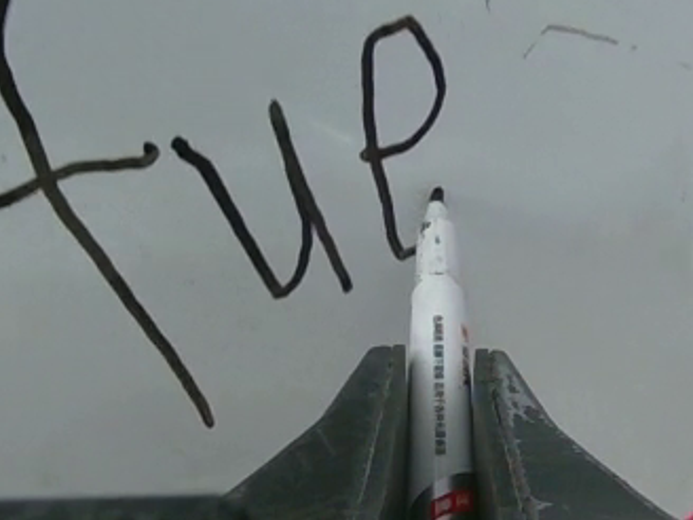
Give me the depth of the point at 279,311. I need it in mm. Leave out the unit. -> 196
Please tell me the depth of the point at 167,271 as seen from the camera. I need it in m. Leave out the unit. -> 0.180
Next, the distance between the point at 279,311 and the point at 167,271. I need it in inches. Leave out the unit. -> 1.1
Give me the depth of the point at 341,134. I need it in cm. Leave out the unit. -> 17.5
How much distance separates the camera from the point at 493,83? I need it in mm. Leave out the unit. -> 181
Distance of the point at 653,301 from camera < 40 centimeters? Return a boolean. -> True
